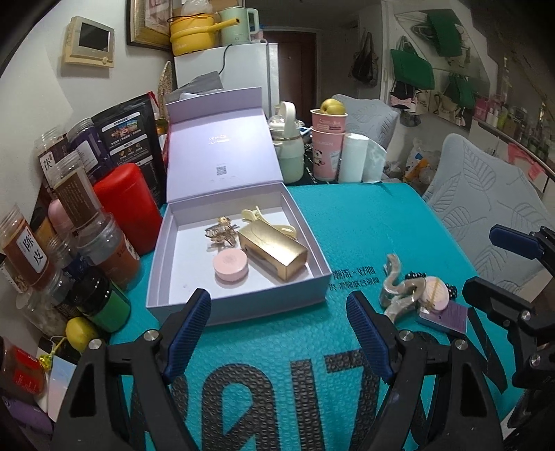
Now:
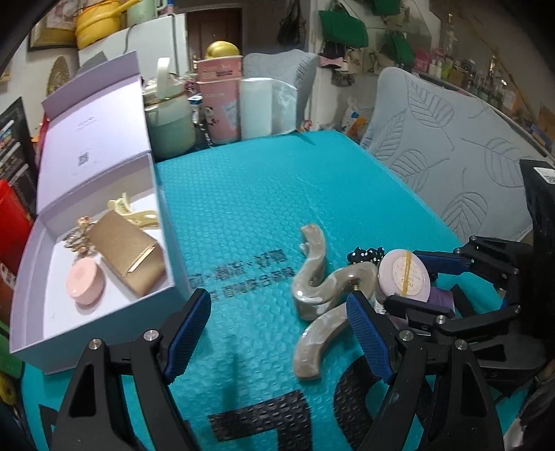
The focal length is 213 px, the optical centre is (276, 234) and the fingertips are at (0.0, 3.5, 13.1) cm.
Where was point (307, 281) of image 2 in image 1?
[391, 282]
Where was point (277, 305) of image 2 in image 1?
[369, 297]
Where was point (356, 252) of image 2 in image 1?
[410, 273]
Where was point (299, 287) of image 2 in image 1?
[387, 285]
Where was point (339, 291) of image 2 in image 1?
[406, 290]
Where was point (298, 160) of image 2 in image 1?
[382, 207]
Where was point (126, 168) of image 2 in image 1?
[263, 188]
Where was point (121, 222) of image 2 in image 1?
[271, 230]
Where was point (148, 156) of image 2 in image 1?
[282, 184]
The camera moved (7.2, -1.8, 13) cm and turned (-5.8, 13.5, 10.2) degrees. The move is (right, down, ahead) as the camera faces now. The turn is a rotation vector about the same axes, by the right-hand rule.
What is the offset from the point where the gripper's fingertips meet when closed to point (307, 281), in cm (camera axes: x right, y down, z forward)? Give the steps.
In image 1: (391, 282)
Lens distortion: too large to triangulate
Depth by eye ≈ 14.4 cm
Right of the camera = (x - centre x) × depth / focal length = (307 - 276) × 14.4 / 213 = 2.1 cm
Down from the camera = (y - centre y) × depth / focal length = (281 - 234) × 14.4 / 213 = 3.2 cm
Offset = (right, down, depth) - fingertips = (2.1, 3.2, 14.4) - (0.0, 3.5, 13.1) = (2.1, -0.3, 1.3) cm
Between the fingers? maybe
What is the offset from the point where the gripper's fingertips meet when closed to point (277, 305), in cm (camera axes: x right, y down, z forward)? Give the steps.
In image 1: (369, 297)
Lens distortion: too large to triangulate
Depth by eye ≈ 16.7 cm
Right of the camera = (x - centre x) × depth / focal length = (277 - 276) × 16.7 / 213 = 0.1 cm
Down from the camera = (y - centre y) × depth / focal length = (305 - 234) × 16.7 / 213 = 5.6 cm
Offset = (right, down, depth) - fingertips = (0.1, 5.6, 16.7) - (0.0, 3.5, 13.1) = (0.1, 2.1, 3.6) cm
Between the fingers? no
